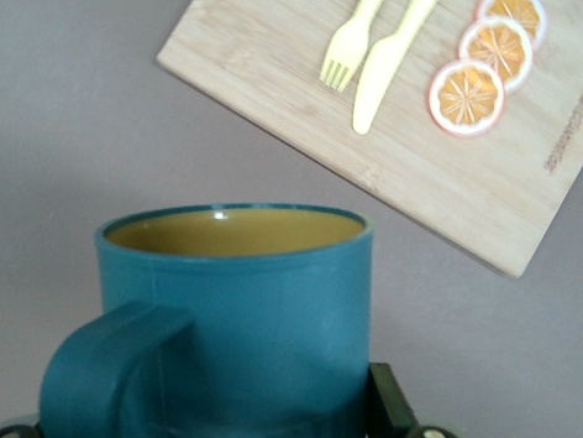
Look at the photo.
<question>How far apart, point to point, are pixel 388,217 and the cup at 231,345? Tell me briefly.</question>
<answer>Best guess: 30.4 cm.</answer>
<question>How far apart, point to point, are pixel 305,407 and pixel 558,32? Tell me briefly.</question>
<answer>Best guess: 39.9 cm.</answer>
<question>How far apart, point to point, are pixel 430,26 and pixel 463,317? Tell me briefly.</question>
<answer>Best guess: 23.1 cm.</answer>
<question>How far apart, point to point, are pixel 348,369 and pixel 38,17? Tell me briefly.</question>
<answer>Best guess: 37.9 cm.</answer>
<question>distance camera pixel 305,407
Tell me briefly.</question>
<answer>It's about 10.5 cm away.</answer>
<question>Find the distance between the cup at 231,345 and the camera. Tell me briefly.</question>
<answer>Somewhere near 9.7 cm.</answer>
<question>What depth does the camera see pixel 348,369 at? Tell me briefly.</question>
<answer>The camera is 11.5 cm from pixel 348,369.</answer>
